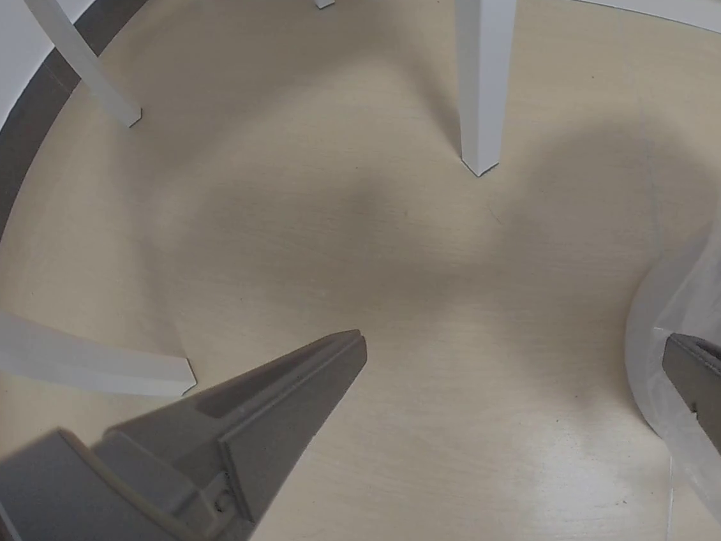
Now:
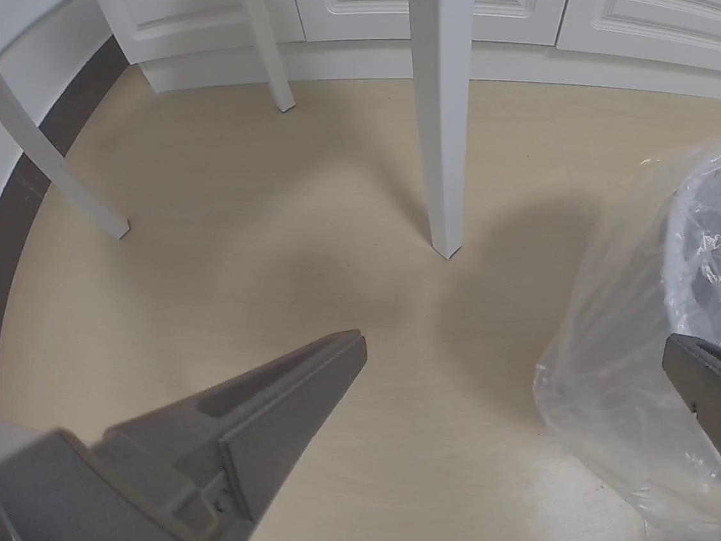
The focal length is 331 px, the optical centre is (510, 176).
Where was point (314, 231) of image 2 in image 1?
[329, 128]
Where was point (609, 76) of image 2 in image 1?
[694, 10]
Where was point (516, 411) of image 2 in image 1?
[534, 381]
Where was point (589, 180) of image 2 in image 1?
[663, 115]
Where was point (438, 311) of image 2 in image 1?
[456, 237]
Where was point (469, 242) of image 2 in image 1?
[509, 160]
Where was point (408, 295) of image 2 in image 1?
[424, 212]
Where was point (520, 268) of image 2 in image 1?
[568, 200]
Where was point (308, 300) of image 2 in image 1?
[305, 203]
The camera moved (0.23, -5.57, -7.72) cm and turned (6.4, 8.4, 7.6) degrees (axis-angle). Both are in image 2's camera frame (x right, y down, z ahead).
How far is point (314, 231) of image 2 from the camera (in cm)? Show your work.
In image 1: (329, 128)
Lens distortion: too large to triangulate
Estimated depth ~ 36.4 cm
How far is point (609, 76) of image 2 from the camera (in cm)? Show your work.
In image 1: (694, 10)
Lens distortion: too large to triangulate
Estimated depth ~ 59.6 cm
